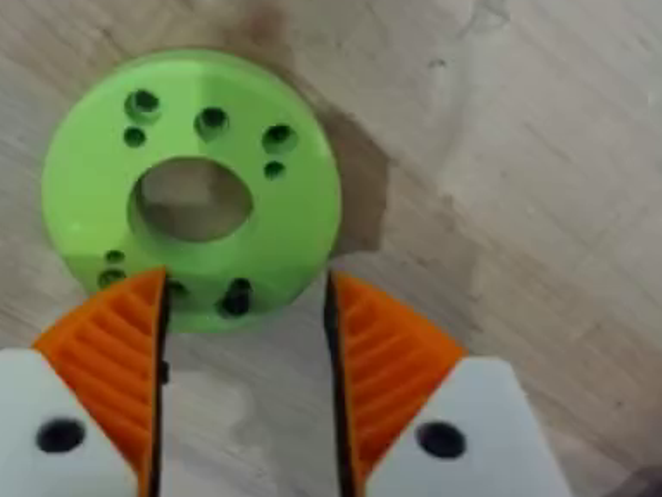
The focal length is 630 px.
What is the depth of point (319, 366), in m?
0.251
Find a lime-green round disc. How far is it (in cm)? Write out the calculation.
Location: (137, 123)
Opposite edges: (60, 127), (329, 248)
Span in the image = sqrt((329 - 60)**2 + (248 - 127)**2) = 295 px
True span ~ 8.9 cm
Depth = focal length * true span / span in the image = 630 * 8.9 / 295 = 19.0 cm
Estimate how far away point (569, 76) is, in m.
0.194
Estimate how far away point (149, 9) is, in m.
0.180
